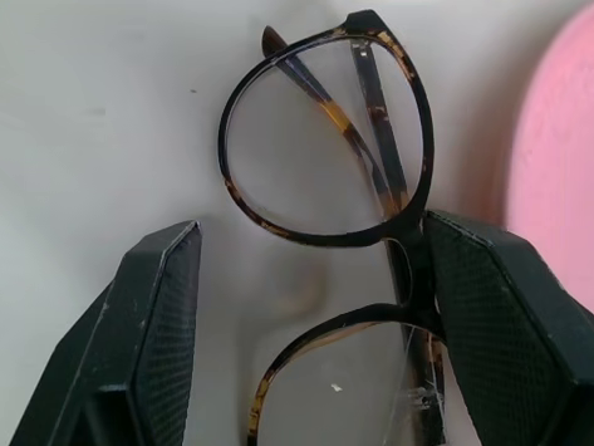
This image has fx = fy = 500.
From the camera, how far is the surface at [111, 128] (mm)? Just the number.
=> 118
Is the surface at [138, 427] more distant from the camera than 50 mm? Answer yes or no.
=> yes
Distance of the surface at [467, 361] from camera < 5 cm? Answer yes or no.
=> no
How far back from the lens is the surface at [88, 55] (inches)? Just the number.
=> 4.8
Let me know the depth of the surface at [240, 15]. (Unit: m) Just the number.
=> 0.140
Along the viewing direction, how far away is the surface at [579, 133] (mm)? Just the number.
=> 147
